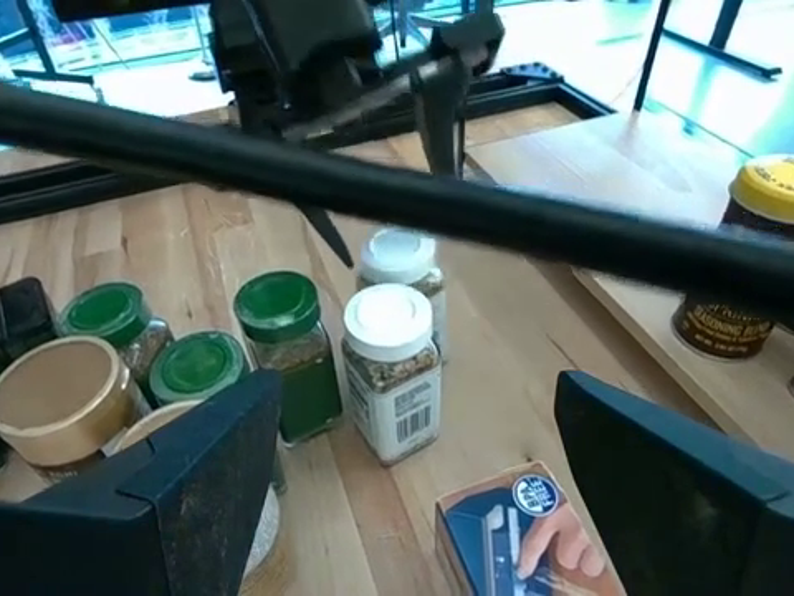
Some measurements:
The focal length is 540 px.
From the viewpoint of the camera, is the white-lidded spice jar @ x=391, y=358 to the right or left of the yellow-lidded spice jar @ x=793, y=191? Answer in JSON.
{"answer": "left"}

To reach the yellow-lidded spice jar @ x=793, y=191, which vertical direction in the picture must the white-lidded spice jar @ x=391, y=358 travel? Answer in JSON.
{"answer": "up"}

